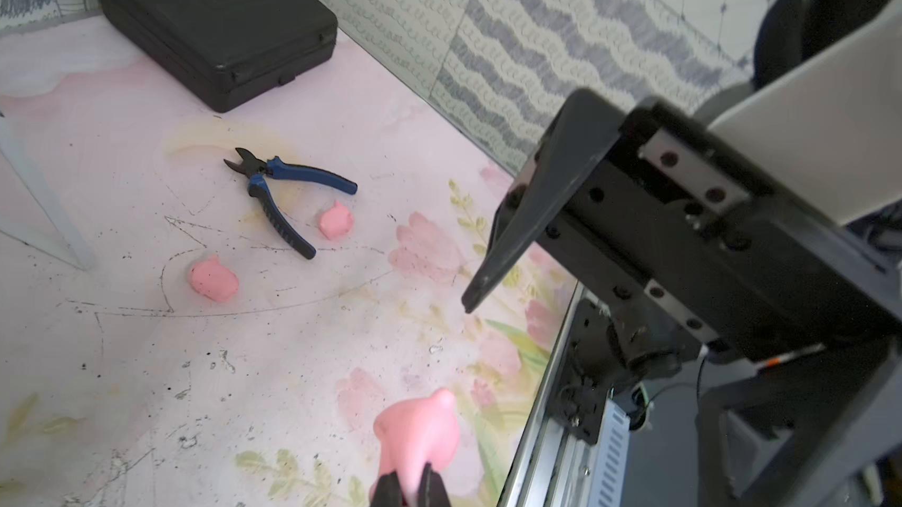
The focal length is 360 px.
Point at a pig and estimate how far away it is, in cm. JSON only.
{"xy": [421, 430], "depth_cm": 9.4}
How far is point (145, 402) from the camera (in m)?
0.29
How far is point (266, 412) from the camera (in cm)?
32.1
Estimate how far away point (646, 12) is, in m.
0.47
